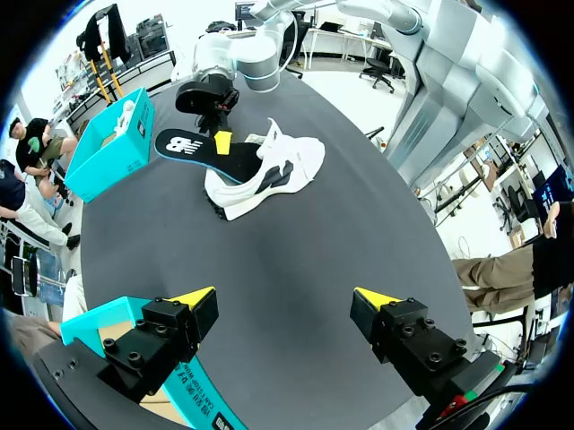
**I'd like the distance from the camera to the shoe at (273, 171). Round it.**
Looking through the camera, the shoe at (273, 171) is about 0.35 m away.

**I'd like the distance from the camera to the spot at pixel (168, 279). Round it.**
Looking through the camera, the spot at pixel (168, 279) is about 0.32 m away.

**I'd like the distance from the camera to the spot at pixel (313, 81). Round it.**
Looking through the camera, the spot at pixel (313, 81) is about 2.09 m away.

**I'd like the distance from the camera to the spot at pixel (353, 70). Round it.**
Looking through the camera, the spot at pixel (353, 70) is about 2.55 m away.

